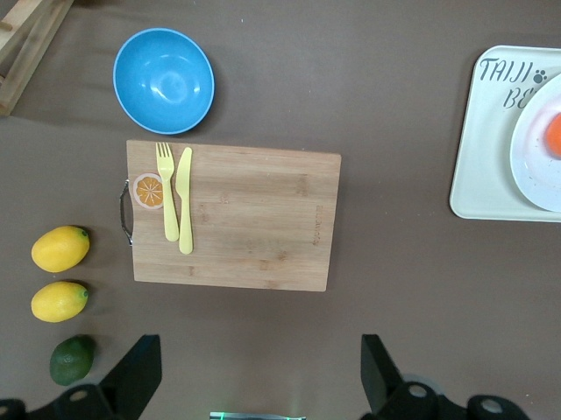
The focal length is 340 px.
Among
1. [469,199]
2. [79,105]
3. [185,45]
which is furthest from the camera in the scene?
[469,199]

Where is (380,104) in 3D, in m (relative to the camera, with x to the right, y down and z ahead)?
(0.149, -0.167, 0.517)

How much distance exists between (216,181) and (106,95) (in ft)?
0.674

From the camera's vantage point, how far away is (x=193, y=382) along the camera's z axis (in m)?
0.647

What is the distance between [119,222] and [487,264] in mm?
636

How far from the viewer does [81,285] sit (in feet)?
1.870

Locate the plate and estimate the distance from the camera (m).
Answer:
(530, 167), 0.549 m

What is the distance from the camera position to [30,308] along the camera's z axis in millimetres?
594

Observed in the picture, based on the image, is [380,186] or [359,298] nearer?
[380,186]

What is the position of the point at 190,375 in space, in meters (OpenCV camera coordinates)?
(-0.176, 0.309, 0.642)

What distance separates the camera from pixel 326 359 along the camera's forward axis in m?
0.640

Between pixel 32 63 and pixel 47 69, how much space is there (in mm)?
18

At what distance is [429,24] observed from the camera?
0.487 m

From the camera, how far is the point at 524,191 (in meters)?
0.557

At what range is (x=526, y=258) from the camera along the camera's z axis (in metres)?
0.594

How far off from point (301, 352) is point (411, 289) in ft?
0.767

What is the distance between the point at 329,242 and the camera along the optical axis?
0.564 metres

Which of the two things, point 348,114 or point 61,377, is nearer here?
point 348,114
